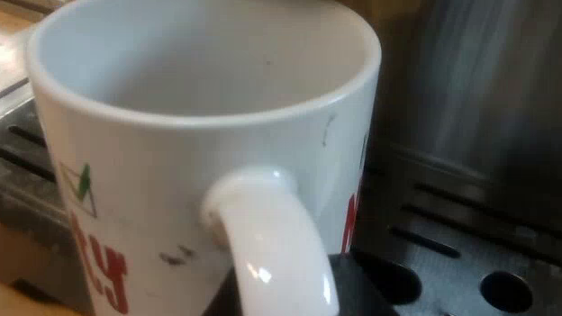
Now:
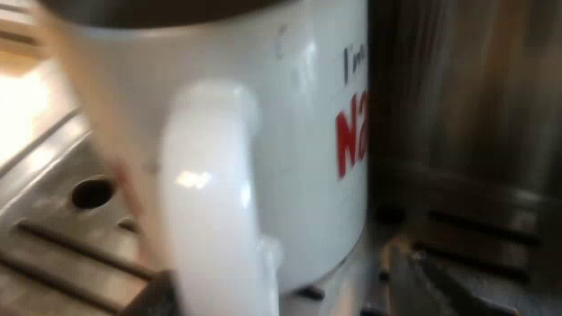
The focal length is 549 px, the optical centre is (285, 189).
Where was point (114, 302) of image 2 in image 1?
hidden
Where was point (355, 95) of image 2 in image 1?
moved
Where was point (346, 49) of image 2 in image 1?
moved
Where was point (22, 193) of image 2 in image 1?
[18, 110]
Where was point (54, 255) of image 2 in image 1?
[40, 152]
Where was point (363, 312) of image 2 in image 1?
hidden
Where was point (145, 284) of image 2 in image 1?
hidden
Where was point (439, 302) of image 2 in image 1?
on the gripper
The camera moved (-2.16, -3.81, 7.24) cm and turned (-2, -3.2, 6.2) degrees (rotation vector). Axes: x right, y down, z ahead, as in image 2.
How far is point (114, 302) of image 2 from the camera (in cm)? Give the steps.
Same point in image 1: hidden, so can't triangulate
Depth by eye: about 17.9 cm
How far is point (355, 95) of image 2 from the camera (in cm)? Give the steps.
Same point in image 1: it moved, so can't triangulate
Depth by eye: about 13.7 cm
